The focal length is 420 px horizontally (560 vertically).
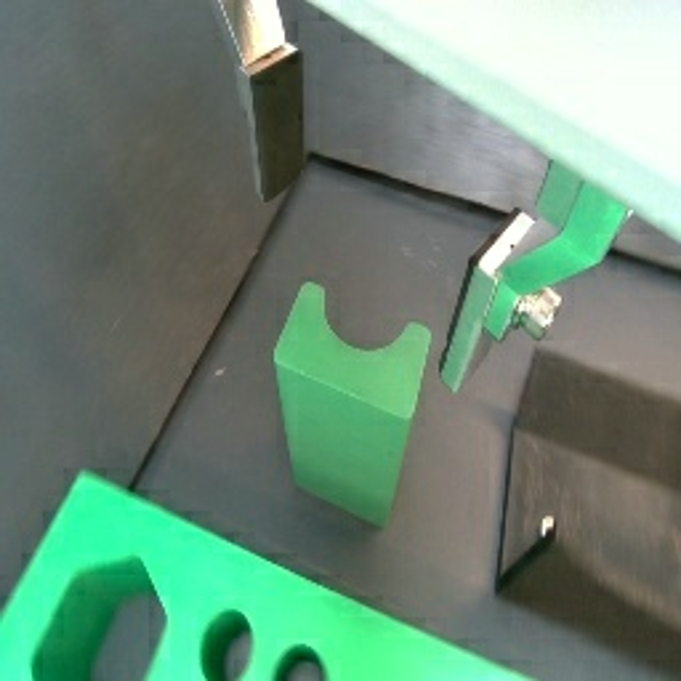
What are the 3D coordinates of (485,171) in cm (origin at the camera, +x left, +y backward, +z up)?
(-12.7, -34.4, 10.7)

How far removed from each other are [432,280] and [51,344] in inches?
9.95

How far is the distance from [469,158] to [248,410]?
9.33 inches

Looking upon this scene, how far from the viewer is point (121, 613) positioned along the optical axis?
0.218 m

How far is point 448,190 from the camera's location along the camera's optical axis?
13.88 inches

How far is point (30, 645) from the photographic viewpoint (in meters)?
0.169

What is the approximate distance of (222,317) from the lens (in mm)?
306

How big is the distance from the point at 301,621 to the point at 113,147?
23.2 centimetres

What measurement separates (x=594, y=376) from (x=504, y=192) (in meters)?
0.146

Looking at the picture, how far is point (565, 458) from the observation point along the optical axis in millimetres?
251

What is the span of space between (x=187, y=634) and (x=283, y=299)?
7.34 inches

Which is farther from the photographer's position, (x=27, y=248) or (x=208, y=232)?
(x=208, y=232)

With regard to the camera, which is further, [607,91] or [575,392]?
[575,392]

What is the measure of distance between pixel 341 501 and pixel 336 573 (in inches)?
1.14

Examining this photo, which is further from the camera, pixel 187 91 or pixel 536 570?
pixel 187 91

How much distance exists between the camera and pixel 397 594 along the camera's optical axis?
0.735 ft

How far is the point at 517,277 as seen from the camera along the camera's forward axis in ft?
0.349

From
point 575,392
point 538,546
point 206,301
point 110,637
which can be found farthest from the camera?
point 206,301

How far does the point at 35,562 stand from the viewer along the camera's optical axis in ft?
0.600

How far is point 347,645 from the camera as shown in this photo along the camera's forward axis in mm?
169

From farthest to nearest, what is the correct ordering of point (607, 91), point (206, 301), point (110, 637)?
point (206, 301), point (110, 637), point (607, 91)

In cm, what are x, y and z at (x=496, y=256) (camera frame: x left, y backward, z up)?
(-4.3, -10.8, 1.7)

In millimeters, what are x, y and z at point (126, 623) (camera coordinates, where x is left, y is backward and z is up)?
(108, -216, -110)
